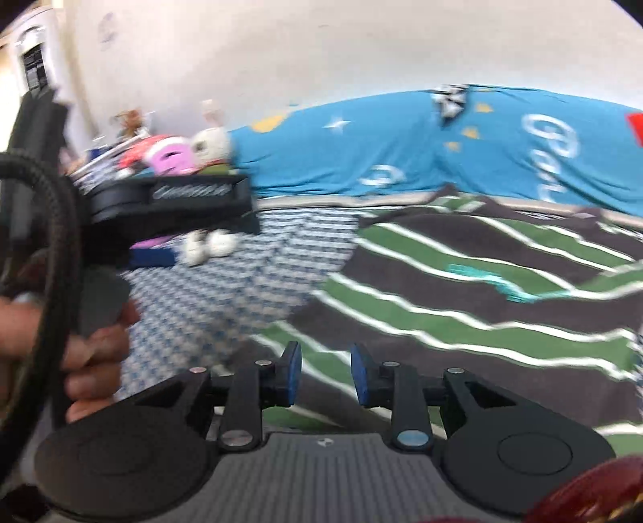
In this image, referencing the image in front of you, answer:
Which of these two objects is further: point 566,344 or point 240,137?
point 240,137

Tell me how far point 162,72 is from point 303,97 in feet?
1.872

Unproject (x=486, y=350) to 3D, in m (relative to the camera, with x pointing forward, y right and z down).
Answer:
(0.200, 0.124, 0.054)

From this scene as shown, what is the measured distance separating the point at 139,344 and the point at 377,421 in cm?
33.1

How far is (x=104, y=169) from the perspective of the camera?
63.3cm

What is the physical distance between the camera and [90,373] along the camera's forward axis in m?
0.111

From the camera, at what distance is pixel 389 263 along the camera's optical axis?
0.310 m

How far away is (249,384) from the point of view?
0.265 feet

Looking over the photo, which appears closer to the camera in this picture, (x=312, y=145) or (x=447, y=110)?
(x=447, y=110)

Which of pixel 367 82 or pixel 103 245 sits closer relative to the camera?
pixel 103 245

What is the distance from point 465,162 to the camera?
1.284 ft

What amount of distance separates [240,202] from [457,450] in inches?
5.87

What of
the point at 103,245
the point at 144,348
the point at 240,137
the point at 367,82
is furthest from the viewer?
the point at 240,137

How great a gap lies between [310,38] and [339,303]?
22.19 inches

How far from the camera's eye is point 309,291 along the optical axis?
337 mm

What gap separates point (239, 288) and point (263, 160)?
13.48 inches

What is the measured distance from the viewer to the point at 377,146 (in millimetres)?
460

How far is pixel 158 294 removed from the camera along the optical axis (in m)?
0.438

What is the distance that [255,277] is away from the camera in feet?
1.288

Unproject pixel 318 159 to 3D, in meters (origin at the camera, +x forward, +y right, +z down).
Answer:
(0.530, -0.011, -0.222)

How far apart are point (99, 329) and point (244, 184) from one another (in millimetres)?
111

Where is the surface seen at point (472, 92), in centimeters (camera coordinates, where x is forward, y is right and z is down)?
(34.6, 22.3, -27.9)

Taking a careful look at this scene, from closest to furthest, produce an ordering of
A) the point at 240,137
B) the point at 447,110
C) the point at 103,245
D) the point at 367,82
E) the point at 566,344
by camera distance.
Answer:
the point at 103,245, the point at 566,344, the point at 447,110, the point at 367,82, the point at 240,137
